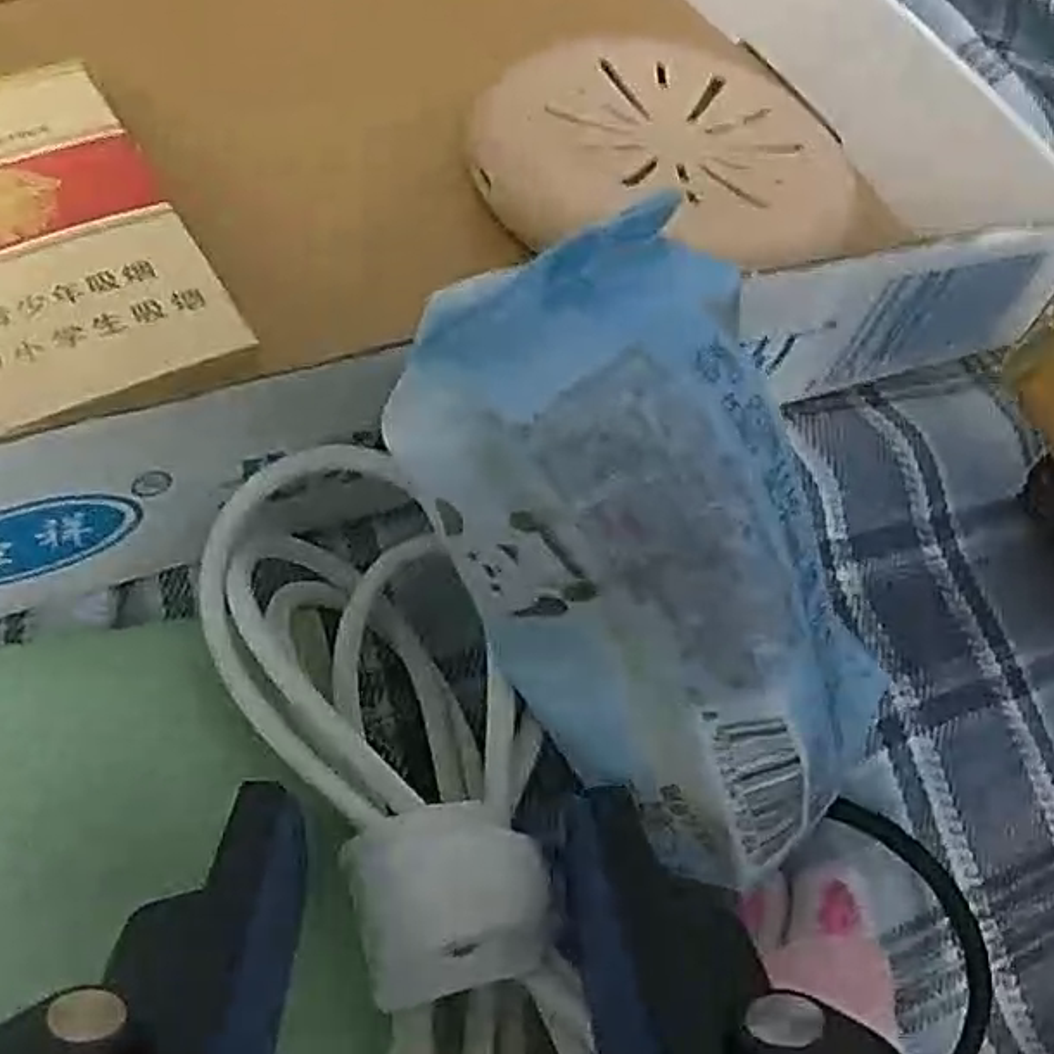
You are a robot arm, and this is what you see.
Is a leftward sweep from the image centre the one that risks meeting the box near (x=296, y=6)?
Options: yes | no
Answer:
yes
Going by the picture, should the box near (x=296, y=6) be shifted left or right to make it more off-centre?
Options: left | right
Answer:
left
